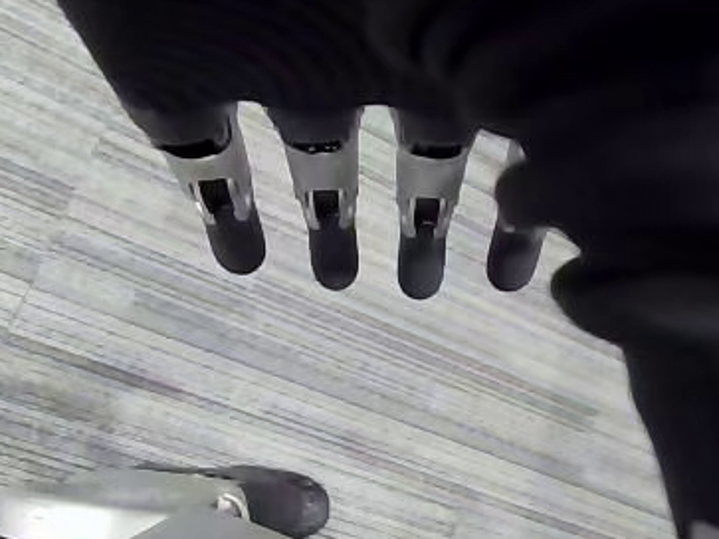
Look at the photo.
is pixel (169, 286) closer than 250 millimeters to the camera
no

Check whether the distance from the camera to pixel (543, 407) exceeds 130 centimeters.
no

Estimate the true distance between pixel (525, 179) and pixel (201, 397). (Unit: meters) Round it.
My estimate is 0.51 meters.

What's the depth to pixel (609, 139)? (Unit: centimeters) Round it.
Approximately 6 centimeters.

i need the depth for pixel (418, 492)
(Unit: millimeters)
Maybe 569 millimeters.

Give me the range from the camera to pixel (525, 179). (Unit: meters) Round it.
Close to 0.07 meters.

